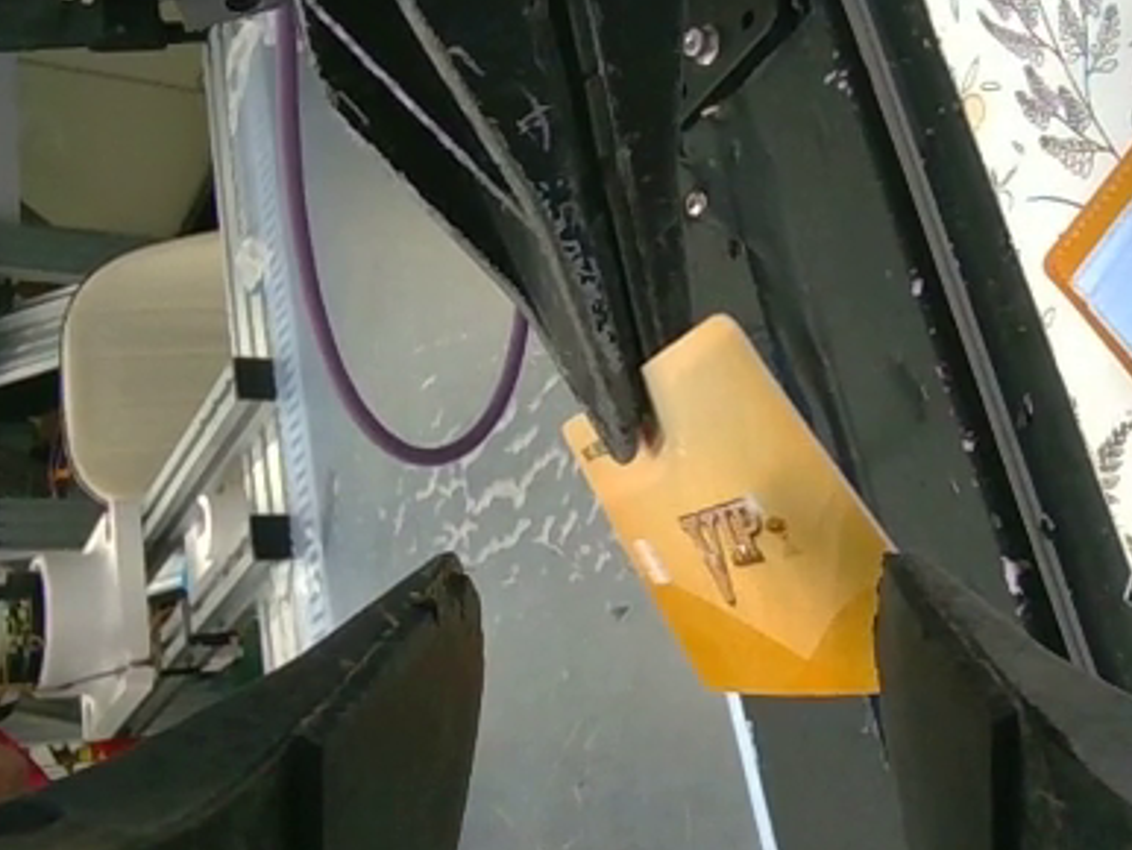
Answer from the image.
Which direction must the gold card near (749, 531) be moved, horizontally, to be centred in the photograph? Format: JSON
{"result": "left"}

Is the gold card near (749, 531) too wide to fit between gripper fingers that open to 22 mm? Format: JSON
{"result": true}

